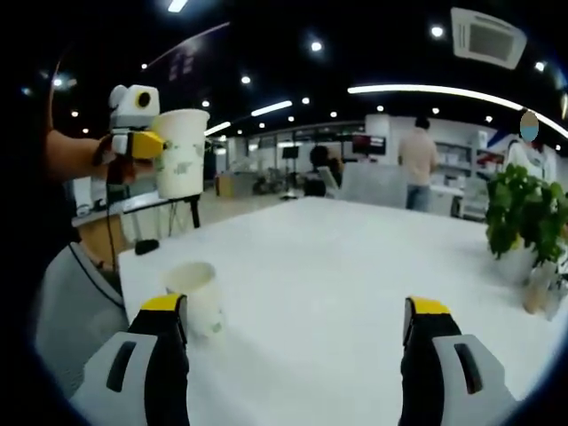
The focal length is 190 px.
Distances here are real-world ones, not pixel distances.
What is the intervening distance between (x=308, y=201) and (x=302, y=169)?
16.749 feet

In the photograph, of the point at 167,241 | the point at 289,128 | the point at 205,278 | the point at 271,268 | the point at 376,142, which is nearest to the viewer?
the point at 205,278

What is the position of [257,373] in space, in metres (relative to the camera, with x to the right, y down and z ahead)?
(-0.043, 0.195, 0.169)

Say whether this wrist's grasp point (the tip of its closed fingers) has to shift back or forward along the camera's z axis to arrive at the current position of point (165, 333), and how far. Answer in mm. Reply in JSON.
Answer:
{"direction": "back", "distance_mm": 68}

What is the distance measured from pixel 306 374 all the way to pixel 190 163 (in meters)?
0.268

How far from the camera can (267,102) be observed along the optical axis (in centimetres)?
429.6

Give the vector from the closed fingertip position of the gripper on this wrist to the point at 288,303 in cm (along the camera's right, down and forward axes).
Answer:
(-1.8, 10.0, 18.1)

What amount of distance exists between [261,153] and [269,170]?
0.659m

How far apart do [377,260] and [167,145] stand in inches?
19.22

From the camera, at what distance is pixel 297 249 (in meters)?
0.522

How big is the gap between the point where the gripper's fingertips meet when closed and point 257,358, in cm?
15.9

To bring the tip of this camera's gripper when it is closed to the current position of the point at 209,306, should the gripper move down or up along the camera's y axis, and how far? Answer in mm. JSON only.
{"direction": "down", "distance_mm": 57}

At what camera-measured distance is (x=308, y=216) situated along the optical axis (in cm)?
86.3

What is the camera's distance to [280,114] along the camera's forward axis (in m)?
5.459

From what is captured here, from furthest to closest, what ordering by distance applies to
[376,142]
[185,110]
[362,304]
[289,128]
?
1. [289,128]
2. [376,142]
3. [362,304]
4. [185,110]

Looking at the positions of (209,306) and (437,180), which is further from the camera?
(437,180)

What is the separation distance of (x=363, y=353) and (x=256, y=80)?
4.186 meters

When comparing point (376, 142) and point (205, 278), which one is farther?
point (376, 142)

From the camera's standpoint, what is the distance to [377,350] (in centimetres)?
19.2

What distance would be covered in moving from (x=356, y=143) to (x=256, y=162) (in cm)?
383.5

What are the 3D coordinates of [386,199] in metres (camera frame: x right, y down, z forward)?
(0.565, -0.099, 1.037)

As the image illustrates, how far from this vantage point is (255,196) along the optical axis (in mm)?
5762

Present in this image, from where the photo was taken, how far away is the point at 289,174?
6.056m

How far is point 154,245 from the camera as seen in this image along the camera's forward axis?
50.3 centimetres

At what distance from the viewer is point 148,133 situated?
0.415 ft

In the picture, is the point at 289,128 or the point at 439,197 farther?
the point at 289,128

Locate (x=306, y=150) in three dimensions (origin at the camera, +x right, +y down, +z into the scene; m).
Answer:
(0.448, -2.125, 5.871)
